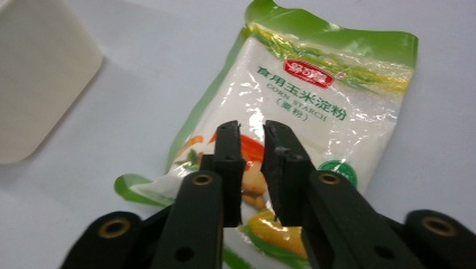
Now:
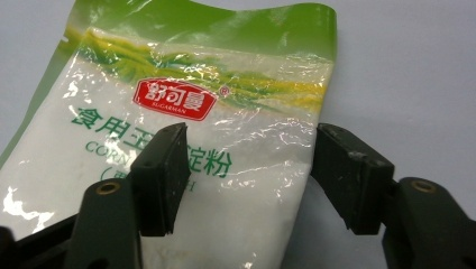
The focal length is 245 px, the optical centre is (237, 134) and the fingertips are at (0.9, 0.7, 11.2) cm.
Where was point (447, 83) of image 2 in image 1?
out of view
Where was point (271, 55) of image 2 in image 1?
[373, 59]
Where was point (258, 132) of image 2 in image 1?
[363, 102]
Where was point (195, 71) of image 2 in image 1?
[322, 60]
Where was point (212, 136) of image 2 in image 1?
[334, 98]
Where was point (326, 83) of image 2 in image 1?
[408, 81]
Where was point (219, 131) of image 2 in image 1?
[338, 96]
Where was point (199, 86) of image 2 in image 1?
[323, 70]
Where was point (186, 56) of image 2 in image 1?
[317, 50]
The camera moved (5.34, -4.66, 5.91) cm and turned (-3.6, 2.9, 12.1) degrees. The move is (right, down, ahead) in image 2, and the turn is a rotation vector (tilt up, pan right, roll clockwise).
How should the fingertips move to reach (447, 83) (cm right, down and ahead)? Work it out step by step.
Match in image 1: out of view, so can't triangulate
Depth ~ 11.9 cm
Right of the camera = (x - centre x) * depth / focal length = (447 - 237) * 11.9 / 245 = 10.2 cm
Down from the camera = (y - centre y) * depth / focal length = (83 - 134) * 11.9 / 245 = -2.5 cm
Offset = (right, down, depth) - fingertips = (10.2, -2.5, 11.9) - (0.9, 0.7, 11.2) = (9.3, -3.2, 0.7) cm
Between the fingers? no
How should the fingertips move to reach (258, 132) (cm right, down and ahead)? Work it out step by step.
Match in image 1: (363, 102)
Lens distortion: small
With the camera's turn undone = (363, 102) rotated by (3.6, -2.9, -12.1) degrees = (338, 63)
Parallax in x = 338 - 258 = 80 px
Pixels from centre = 338 - 237 = 101 px
Depth = (focal length * move right - pixels from centre * move ahead) / parallax = (245 * 5.34 - 101 * 5.91) / 80 = (1308.3 - 596.91) / 80 = 711.39 / 80 = 8.9 cm
Right of the camera = (x - centre x) * depth / focal length = (258 - 237) * 8.9 / 245 = 0.8 cm
Down from the camera = (y - centre y) * depth / focal length = (132 - 134) * 8.9 / 245 = -0.1 cm
Offset = (right, down, depth) - fingertips = (0.8, -0.1, 8.9) - (0.9, 0.7, 11.2) = (-0.1, -0.8, -2.3) cm
Between the fingers? maybe
